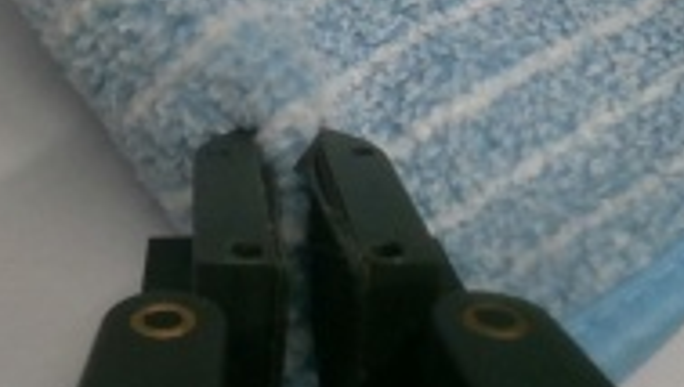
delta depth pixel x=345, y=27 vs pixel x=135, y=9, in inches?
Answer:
1.2 in
